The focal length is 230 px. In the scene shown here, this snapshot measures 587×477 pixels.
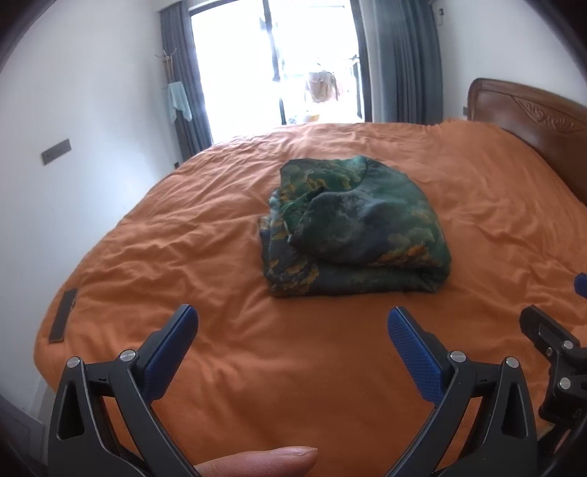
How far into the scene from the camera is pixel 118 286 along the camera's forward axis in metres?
0.337

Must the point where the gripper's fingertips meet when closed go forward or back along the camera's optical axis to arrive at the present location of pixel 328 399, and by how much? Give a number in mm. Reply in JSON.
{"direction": "forward", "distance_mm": 55}

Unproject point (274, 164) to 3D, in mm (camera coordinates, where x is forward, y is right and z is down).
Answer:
(750, -64, -281)

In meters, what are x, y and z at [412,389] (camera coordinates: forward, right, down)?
(0.176, 0.125, 0.151)

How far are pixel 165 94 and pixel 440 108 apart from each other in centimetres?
314.9

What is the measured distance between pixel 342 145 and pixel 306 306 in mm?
792

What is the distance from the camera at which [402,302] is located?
26.1cm

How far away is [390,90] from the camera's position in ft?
5.891

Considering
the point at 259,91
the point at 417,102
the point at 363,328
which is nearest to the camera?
the point at 363,328

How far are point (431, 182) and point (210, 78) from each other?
2.785 m

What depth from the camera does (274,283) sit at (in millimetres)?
298

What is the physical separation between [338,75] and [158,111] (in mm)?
2189

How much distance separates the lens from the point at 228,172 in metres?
0.753

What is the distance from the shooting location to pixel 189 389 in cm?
20.1

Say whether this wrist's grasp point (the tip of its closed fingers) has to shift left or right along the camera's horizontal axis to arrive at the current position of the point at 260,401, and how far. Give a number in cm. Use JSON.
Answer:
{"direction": "left", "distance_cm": 3.3}

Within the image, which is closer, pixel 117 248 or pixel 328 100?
pixel 117 248

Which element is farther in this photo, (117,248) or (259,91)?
(259,91)

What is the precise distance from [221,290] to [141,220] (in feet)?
1.483

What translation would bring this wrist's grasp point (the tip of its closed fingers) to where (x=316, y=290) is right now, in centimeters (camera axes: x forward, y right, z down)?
(15.6, 3.0, 2.5)

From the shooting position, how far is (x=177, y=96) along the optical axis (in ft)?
6.026

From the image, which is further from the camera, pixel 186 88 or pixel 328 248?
pixel 186 88

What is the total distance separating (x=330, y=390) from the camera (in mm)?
192

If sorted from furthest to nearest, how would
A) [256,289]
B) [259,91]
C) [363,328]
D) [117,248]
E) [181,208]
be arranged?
[259,91] → [181,208] → [117,248] → [256,289] → [363,328]

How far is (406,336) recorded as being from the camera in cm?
8.7

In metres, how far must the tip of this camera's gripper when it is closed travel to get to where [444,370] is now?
0.091

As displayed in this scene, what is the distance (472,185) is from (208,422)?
0.838m

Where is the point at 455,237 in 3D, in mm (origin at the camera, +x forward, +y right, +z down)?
(355, 313, -14)
